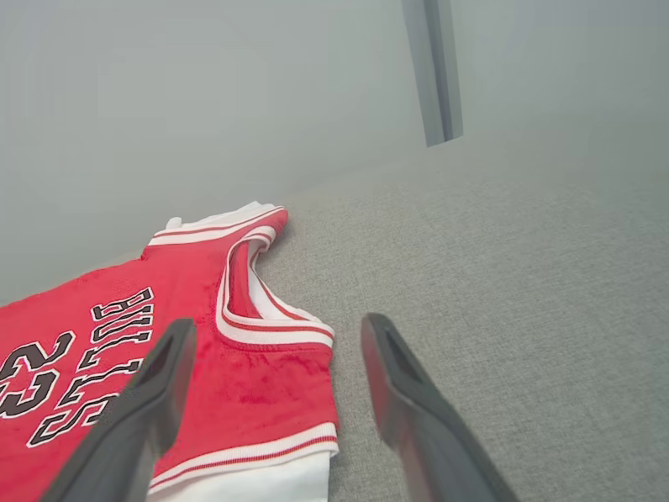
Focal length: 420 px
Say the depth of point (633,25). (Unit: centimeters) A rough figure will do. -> 73 cm
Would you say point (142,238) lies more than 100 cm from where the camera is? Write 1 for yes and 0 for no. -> 0
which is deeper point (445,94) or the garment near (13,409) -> point (445,94)
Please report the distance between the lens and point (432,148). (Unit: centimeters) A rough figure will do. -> 47 cm
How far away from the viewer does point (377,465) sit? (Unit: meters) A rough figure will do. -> 0.19 m
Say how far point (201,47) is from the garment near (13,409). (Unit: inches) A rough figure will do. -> 23 in
